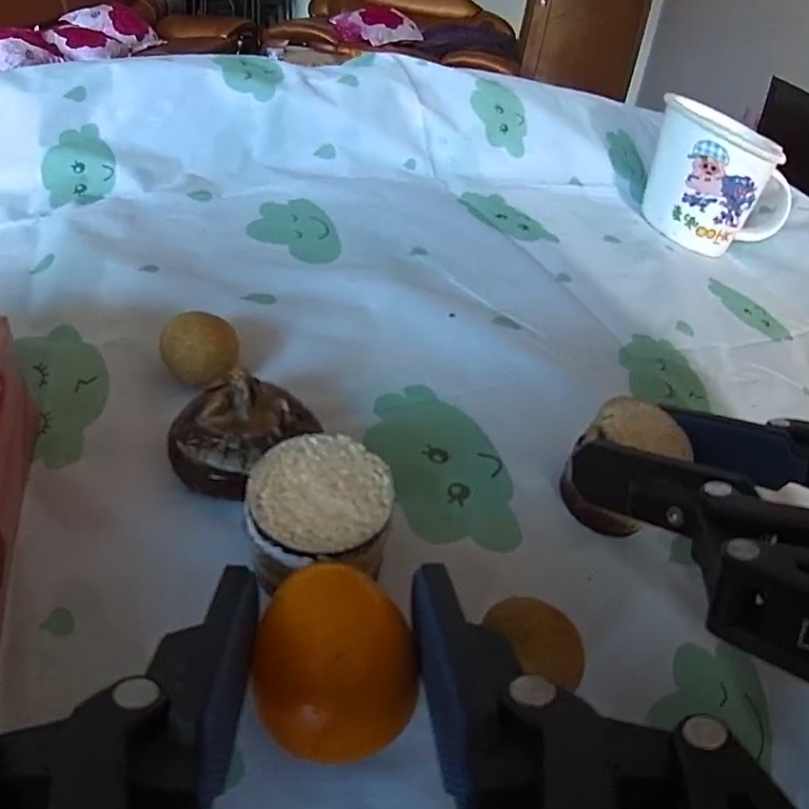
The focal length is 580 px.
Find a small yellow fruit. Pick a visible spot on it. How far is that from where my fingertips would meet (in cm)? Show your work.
Where the fingertips would meet: at (331, 588), depth ≈ 13.1 cm
Small yellow fruit: at (197, 346), depth ≈ 17.8 cm
Ahead = object depth − fingertip depth = 17.8 − 13.1 = 4.7 cm
Right of the fingertips ≈ -4.2 cm
Down from the fingertips ≈ -6.3 cm
Distance = √(ahead² + right² + down²) = √(4.7² + (-4.2)² + (-6.3)²) = 8.9 cm
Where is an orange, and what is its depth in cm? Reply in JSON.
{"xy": [335, 664], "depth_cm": 9.8}
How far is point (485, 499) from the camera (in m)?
0.17
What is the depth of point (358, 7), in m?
2.99
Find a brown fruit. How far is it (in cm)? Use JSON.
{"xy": [541, 634], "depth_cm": 11.4}
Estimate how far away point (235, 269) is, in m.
0.24
